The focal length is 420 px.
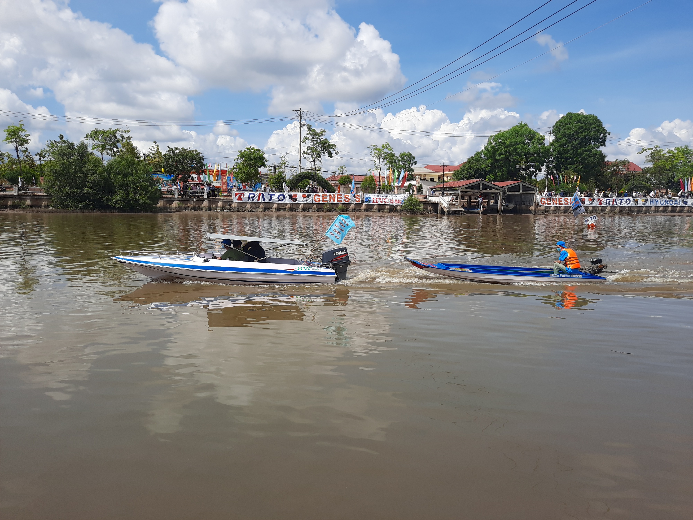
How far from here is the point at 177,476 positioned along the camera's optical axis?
174 inches

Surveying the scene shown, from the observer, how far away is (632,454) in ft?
15.9

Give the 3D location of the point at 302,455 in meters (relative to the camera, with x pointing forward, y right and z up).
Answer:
(4.77, -0.50, -2.22)

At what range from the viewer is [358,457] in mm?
4738

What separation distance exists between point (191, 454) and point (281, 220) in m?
41.6

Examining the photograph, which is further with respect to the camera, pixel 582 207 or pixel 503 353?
pixel 582 207

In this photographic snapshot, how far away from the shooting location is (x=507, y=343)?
27.4 feet

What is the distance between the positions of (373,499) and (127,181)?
53.5m

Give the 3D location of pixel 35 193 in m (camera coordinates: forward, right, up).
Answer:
(50.62, -37.51, 8.04)

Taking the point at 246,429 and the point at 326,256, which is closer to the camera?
the point at 246,429

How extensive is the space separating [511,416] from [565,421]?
68cm

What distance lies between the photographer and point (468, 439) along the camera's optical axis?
5.11 m

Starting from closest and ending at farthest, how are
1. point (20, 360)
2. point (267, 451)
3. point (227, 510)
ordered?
point (227, 510) < point (267, 451) < point (20, 360)

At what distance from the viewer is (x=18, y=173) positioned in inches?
2395

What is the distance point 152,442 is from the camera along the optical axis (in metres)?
4.96

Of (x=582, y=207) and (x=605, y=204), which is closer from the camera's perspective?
(x=582, y=207)

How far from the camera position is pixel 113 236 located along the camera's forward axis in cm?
2627

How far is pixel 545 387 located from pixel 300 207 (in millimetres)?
53931

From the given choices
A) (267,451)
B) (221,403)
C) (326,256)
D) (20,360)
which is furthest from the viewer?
(326,256)

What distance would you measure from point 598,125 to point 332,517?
8911cm

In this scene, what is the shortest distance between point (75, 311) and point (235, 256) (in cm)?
476

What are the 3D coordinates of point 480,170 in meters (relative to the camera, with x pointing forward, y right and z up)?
(75.38, 24.12, 16.08)

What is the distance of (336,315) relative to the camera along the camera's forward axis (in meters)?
10.6
